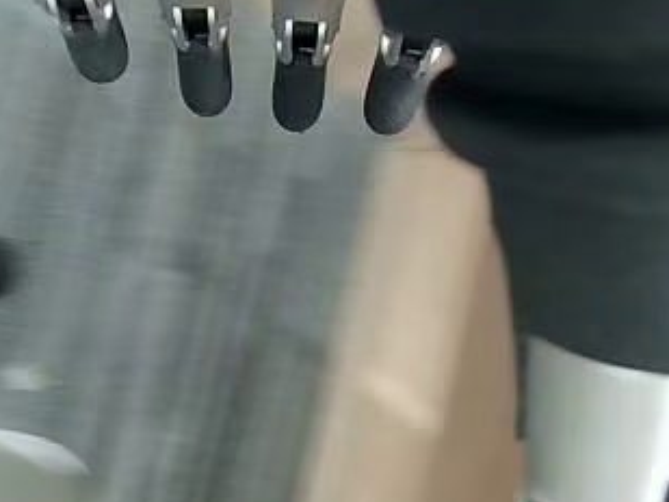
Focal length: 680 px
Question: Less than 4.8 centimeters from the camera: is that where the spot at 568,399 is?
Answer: no

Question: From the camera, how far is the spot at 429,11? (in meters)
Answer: It's about 0.070 meters away.

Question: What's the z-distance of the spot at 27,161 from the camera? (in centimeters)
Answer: Roughly 59.8 centimeters from the viewpoint.

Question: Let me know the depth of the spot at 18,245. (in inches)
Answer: I'd estimate 23.5 inches.

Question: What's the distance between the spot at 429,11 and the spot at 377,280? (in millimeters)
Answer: That's roughly 699 millimeters.

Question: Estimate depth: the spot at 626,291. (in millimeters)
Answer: About 70 millimeters.

